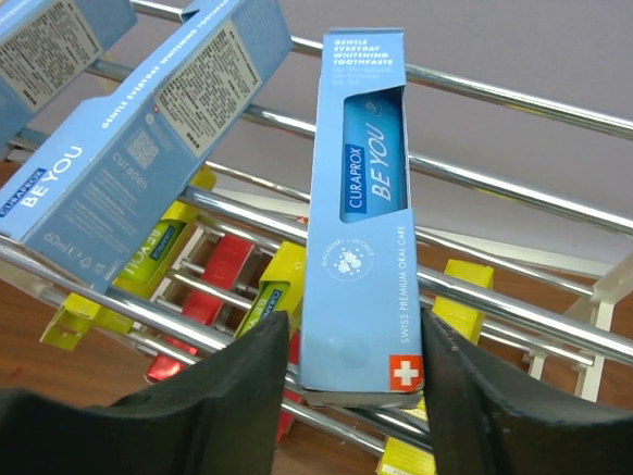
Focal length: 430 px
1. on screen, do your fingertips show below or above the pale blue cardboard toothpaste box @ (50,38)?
below
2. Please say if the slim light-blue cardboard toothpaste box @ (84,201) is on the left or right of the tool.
left
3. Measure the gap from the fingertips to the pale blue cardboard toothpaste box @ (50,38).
21.4 centimetres
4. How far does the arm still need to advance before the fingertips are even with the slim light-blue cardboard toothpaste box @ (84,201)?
3.4 centimetres
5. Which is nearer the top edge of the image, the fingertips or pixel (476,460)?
the fingertips
